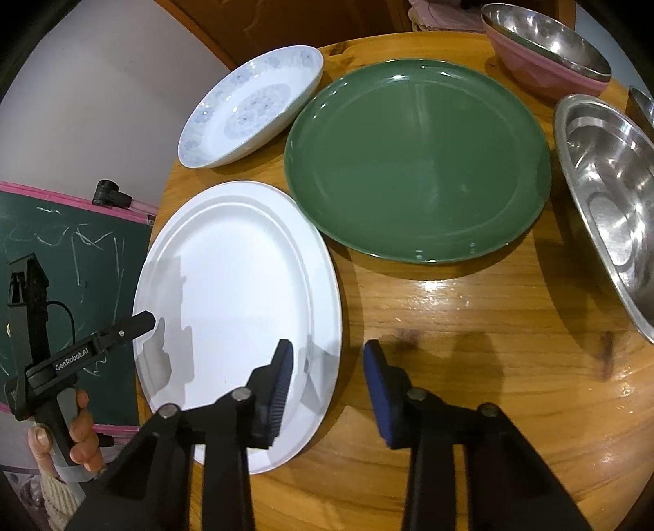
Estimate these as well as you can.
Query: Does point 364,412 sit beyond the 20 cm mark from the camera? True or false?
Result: false
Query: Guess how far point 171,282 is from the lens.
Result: 20.5 cm
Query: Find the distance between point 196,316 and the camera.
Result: 18.3 cm
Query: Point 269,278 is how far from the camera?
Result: 16.1 cm
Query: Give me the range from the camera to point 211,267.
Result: 18.6 cm
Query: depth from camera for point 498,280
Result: 11.3 cm
